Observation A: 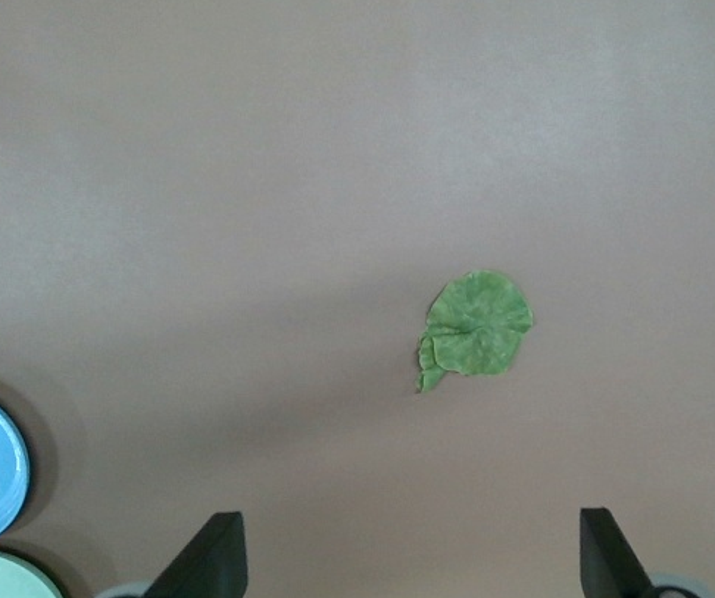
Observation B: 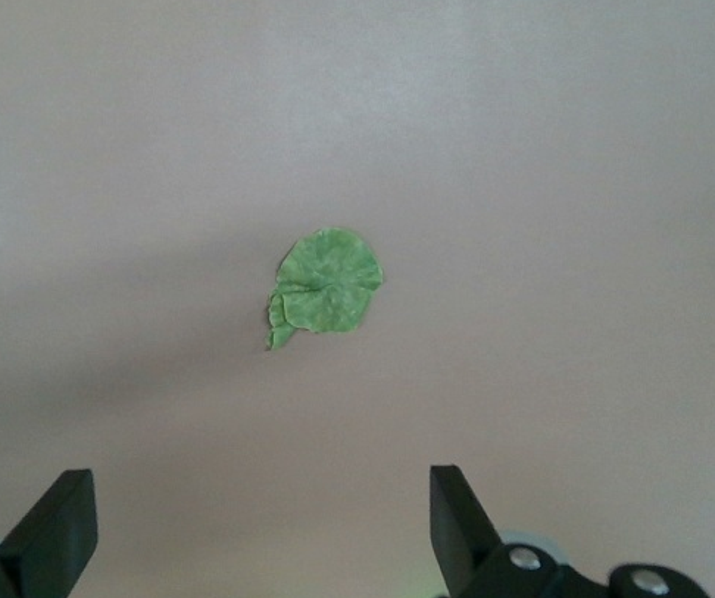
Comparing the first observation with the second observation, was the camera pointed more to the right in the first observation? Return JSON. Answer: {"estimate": "no"}
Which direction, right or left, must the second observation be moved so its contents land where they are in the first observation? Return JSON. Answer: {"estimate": "right"}
